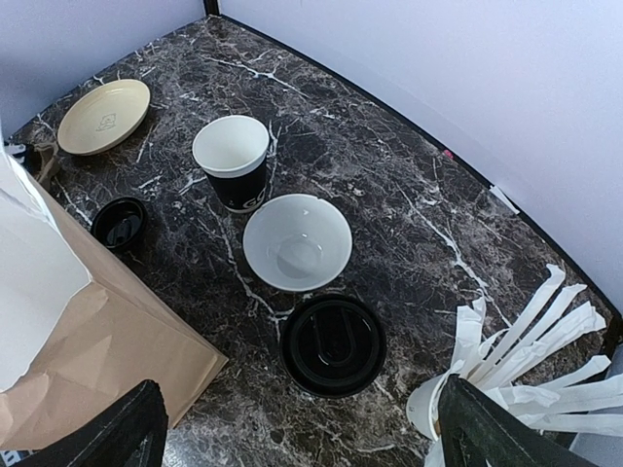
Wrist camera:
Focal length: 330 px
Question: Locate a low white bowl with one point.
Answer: (297,241)

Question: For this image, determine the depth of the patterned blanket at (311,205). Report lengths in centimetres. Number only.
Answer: Not found

